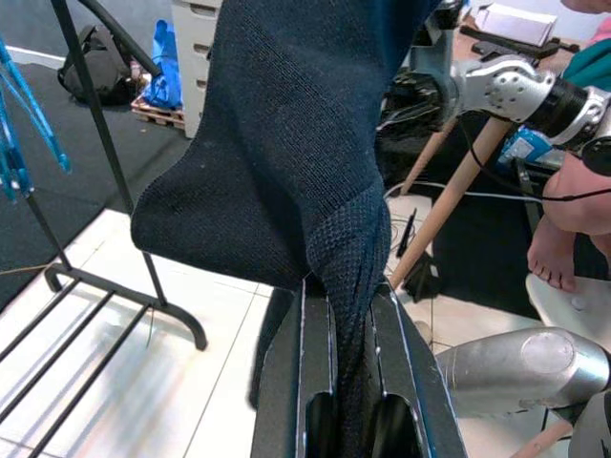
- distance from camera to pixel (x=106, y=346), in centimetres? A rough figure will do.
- I'd estimate 101 centimetres.
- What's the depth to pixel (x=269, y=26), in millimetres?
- That's 108 millimetres.
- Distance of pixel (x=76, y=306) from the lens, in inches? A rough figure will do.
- It's about 42 inches away.
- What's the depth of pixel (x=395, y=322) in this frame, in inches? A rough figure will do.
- Somewhere near 3 inches.
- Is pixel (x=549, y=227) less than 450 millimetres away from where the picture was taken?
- nope
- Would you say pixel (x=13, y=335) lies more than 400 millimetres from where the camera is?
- yep
